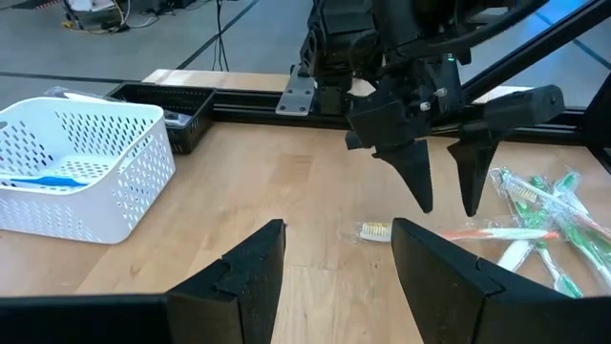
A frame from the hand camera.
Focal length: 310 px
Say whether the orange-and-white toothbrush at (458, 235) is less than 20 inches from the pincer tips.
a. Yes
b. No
a. Yes
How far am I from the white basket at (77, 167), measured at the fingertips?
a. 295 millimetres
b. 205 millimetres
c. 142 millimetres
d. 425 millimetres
d. 425 millimetres
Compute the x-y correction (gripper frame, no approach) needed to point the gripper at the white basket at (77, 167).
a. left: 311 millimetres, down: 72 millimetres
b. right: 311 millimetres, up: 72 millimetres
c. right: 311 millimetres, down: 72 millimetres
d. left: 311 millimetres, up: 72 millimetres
a. left: 311 millimetres, down: 72 millimetres
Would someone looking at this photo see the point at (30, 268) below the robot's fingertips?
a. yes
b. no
a. yes
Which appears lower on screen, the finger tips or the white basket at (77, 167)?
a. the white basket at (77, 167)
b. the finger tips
b. the finger tips
